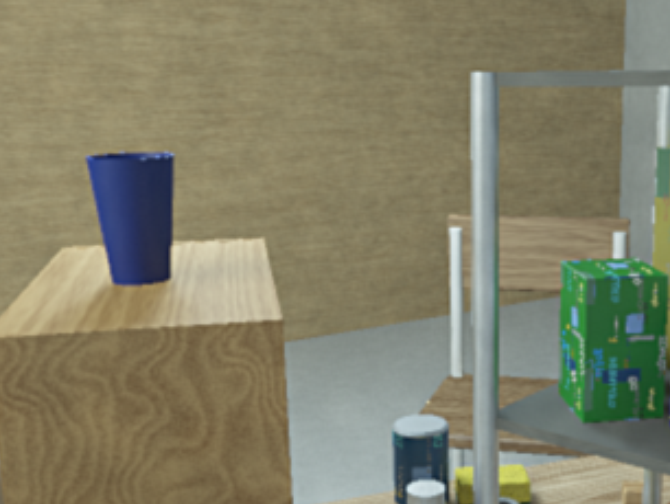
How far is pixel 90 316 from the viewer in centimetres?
81.1

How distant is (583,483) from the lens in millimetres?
1310

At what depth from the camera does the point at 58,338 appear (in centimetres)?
76.1

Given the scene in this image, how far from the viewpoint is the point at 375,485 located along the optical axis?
2.859 metres

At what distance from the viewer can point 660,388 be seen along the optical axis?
0.756 meters

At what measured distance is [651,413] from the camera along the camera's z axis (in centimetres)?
75.9

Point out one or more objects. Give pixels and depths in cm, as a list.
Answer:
- can [419, 454]: 123.4 cm
